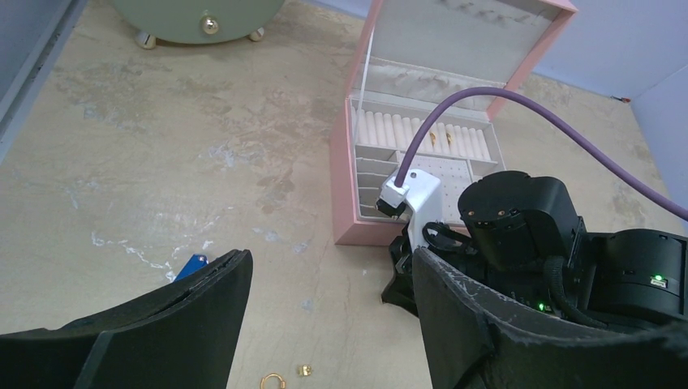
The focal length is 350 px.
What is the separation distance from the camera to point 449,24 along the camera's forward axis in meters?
0.402

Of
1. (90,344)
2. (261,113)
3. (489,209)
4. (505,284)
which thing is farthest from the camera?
(261,113)

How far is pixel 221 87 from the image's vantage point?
487 mm

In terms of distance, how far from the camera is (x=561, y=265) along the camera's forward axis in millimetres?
233

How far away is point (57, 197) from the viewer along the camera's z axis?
0.366 m

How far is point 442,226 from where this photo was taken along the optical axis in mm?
336

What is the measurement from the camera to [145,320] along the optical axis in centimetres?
7.3

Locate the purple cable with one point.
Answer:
(487, 93)

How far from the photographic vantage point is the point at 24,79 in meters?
0.417

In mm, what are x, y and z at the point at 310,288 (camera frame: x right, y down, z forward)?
(-46, 108, 412)

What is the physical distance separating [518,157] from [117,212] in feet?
2.041

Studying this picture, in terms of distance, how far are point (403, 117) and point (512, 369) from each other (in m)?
0.448

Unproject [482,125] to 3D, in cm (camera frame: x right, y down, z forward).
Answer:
(19.7, -10.7, 51.4)

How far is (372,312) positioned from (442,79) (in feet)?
1.027

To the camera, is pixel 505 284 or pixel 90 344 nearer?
pixel 90 344

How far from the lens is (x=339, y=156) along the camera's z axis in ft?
1.473

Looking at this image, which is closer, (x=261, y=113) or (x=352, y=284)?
(x=352, y=284)

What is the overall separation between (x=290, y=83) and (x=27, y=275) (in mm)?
386
